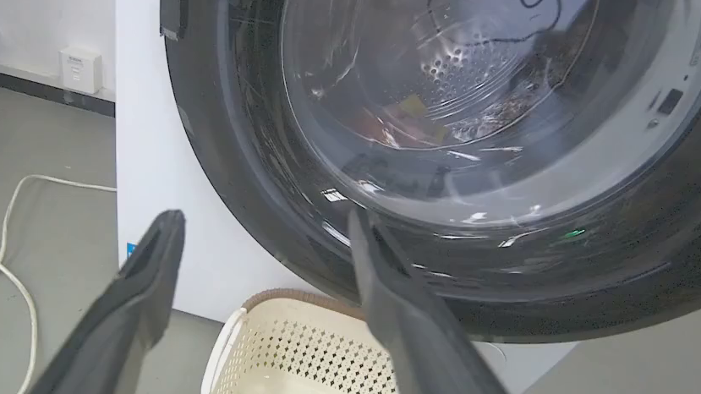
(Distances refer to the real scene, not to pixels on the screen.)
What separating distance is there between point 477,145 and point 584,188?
4.02 inches

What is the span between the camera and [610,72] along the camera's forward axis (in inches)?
15.59

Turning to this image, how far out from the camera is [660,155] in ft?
1.28

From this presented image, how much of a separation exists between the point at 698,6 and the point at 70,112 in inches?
46.33

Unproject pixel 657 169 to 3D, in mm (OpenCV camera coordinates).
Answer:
(258, -23, 395)

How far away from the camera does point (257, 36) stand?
0.36m

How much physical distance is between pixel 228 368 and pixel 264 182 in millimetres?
229

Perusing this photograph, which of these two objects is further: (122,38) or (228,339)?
(228,339)

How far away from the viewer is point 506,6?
38.5 cm

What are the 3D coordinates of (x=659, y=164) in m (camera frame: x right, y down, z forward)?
(0.258, -0.028, 0.393)

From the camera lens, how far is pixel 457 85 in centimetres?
42.7

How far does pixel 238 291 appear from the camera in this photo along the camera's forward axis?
0.55 meters

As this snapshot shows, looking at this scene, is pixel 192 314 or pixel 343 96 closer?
pixel 343 96

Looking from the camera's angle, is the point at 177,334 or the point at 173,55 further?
the point at 177,334

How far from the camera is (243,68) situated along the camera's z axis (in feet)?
1.19

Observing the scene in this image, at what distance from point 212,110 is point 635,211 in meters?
0.39

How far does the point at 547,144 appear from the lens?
43.5cm

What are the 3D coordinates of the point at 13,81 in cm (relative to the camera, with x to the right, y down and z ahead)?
(-90.1, -31.5, 95.8)

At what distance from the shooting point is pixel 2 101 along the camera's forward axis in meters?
0.92

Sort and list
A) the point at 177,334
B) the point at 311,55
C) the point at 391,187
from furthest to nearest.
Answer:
the point at 177,334 → the point at 391,187 → the point at 311,55

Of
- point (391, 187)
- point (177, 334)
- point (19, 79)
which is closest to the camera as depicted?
point (391, 187)

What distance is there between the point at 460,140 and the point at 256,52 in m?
0.23

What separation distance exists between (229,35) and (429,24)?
0.18 metres
